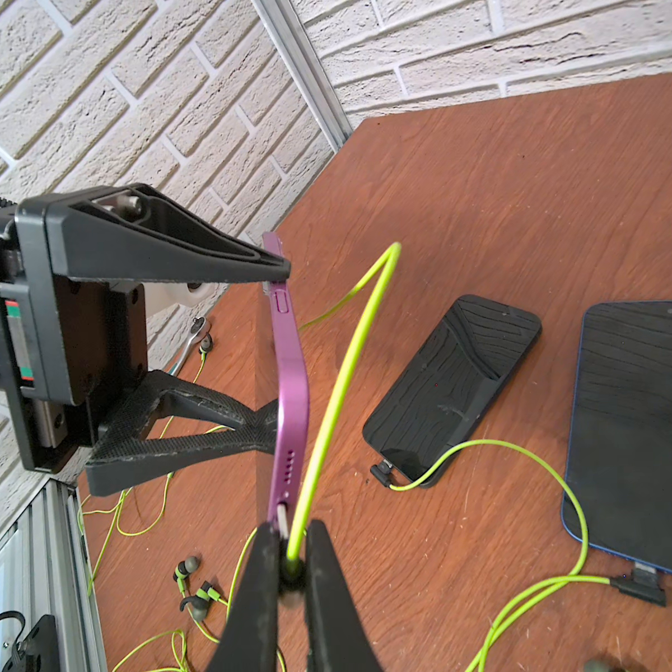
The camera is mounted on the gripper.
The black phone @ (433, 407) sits 11 inches from the camera.
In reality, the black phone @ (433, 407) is 3 inches wide.
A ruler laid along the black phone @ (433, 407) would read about 6 inches.
